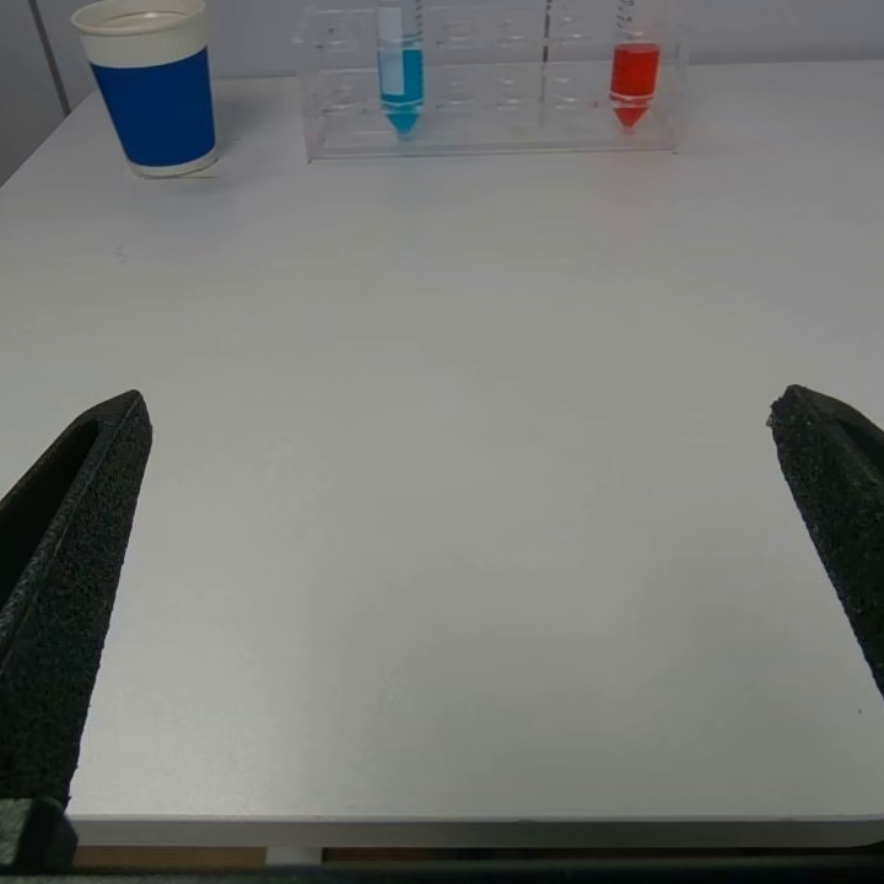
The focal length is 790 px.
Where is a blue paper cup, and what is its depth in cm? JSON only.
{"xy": [162, 139], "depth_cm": 49.5}
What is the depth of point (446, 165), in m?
0.510
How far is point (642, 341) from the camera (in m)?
0.360
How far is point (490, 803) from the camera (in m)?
0.211
